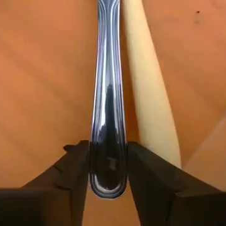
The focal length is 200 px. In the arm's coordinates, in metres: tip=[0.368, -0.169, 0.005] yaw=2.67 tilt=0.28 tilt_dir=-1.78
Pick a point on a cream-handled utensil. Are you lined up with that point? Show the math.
Cream-handled utensil: at (150, 94)
Where the gripper would land: (111, 148)
Gap right in the image ≈ 0.019 m
Gap up in the image ≈ 0.030 m
Image right, in the arm's axes = (cos(yaw), sin(yaw)) = (cos(2.67), sin(2.67)) = (-0.891, 0.454)
Image up, in the arm's axes = (-sin(yaw), cos(yaw)) = (-0.454, -0.891)
Move = gap right × image right + gap up × image up = 0.019 × (-0.891, 0.454) + 0.030 × (-0.454, -0.891) = (-0.031, -0.018) m
Goal = tip + move = (0.368, -0.169) + (-0.031, -0.018) = (0.337, -0.187) m
Length of the move = √((-0.031)² + (-0.018)²) = 0.036 m
Lined up (within 0.02 m)? 0.036 ≥ 0.02, so no
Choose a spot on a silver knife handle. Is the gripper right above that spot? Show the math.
Silver knife handle: at (106, 94)
Where the gripper would land: (111, 148)
Gap right in the image ≈ -0.002 m
Gap up in the image ≈ 0.029 m
Image right, in the arm's axes = (cos(yaw), sin(yaw)) = (cos(2.67), sin(2.67)) = (-0.891, 0.454)
Image up, in the arm's axes = (-sin(yaw), cos(yaw)) = (-0.454, -0.891)
Move = gap right × image right + gap up × image up = -0.002 × (-0.891, 0.454) + 0.029 × (-0.454, -0.891) = (-0.011, -0.027) m
Goal = tip + move = (0.368, -0.169) + (-0.011, -0.027) = (0.357, -0.196) m
Length of the move = √((-0.011)² + (-0.027)²) = 0.029 m
Lined up (within 0.02 m)? 0.029 ≥ 0.02, so no
